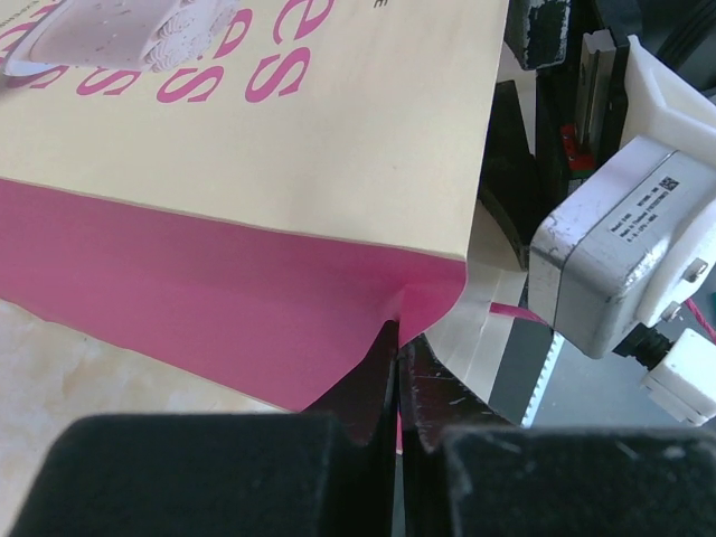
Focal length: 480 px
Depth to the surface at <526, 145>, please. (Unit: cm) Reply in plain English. The distance from the camera to the surface at <526, 145> is 20.7 cm.
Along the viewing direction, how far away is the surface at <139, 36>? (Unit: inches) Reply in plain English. Relative to the camera, the surface at <139, 36> sits at a depth of 6.7 in.
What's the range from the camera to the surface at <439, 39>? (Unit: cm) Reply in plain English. From where the picture was taken, the surface at <439, 39> is about 13.5 cm away.
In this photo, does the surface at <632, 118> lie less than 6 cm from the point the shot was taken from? No
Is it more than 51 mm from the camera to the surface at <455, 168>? Yes
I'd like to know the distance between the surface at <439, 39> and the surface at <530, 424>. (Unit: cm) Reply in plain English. The real-world distance between the surface at <439, 39> and the surface at <530, 424> is approximately 12.8 cm.
